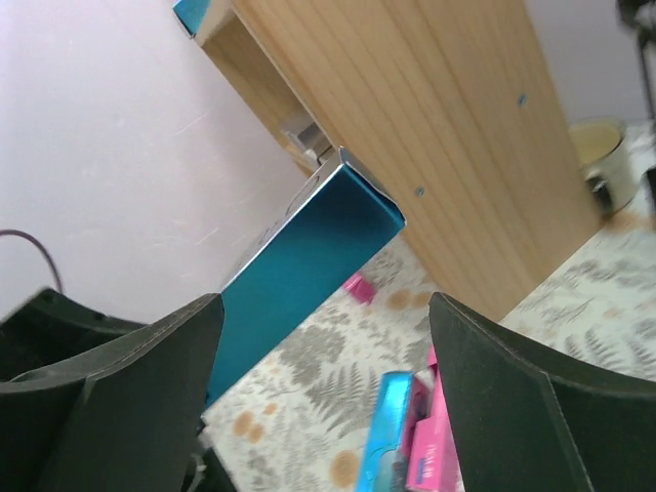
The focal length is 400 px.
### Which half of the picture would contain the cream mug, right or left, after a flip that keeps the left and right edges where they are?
right

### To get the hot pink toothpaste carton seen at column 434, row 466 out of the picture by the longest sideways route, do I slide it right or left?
left

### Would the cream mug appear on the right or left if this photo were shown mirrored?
left

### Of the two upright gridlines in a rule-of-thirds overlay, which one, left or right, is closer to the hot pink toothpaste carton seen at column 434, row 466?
right

